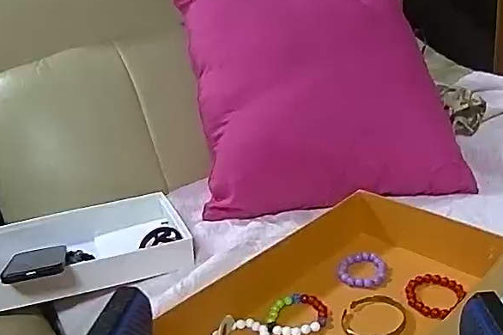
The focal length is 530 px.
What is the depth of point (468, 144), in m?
0.861
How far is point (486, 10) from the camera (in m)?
1.118
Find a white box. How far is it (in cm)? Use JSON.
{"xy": [122, 228], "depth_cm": 67.4}
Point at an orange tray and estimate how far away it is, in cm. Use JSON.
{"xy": [431, 219], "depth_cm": 54.9}
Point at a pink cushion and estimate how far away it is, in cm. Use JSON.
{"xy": [319, 99], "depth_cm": 70.5}
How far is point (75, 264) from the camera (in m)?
0.539
